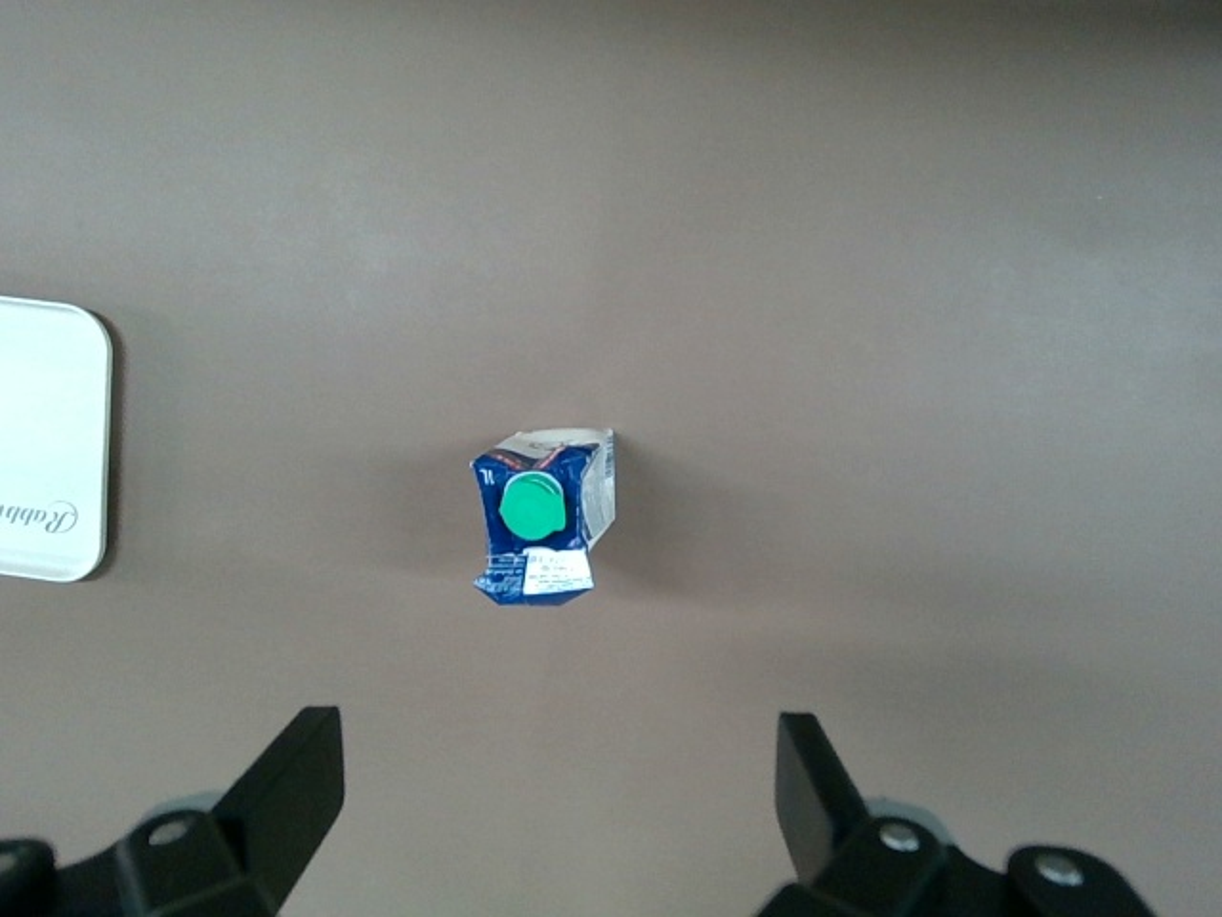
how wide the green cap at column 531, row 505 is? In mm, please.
32 millimeters.
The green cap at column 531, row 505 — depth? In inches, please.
15 inches.
